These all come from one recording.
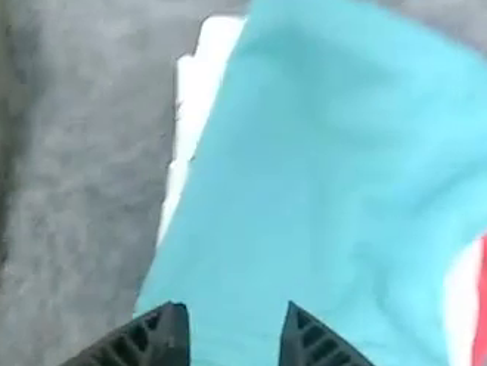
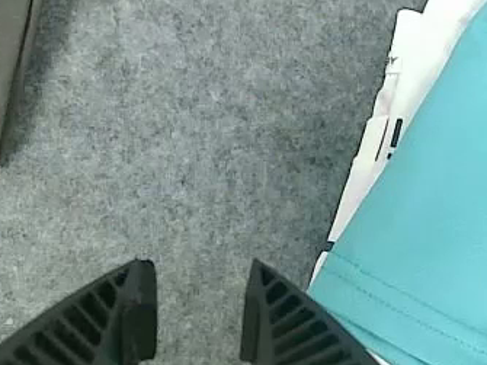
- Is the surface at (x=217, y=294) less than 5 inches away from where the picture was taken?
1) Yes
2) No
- 2)
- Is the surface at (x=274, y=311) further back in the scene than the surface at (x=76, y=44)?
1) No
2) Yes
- 1)
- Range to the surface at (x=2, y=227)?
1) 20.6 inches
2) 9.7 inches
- 2)
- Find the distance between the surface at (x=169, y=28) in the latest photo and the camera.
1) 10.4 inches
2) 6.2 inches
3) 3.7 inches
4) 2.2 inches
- 1)
